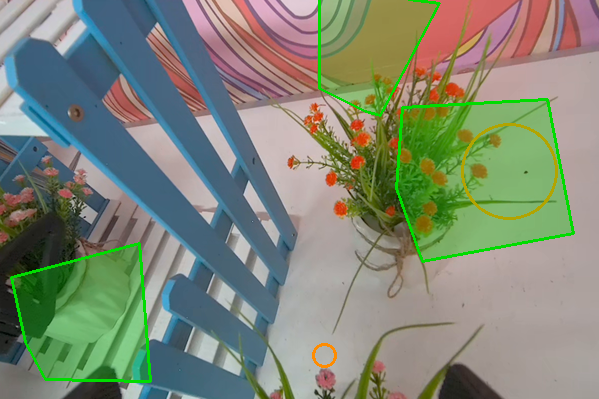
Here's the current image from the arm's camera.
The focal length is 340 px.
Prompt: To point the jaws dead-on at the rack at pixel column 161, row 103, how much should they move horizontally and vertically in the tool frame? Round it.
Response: Left by 7 cm, then up by 5 cm.

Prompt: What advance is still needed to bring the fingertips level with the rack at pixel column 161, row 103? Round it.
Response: 12 cm.

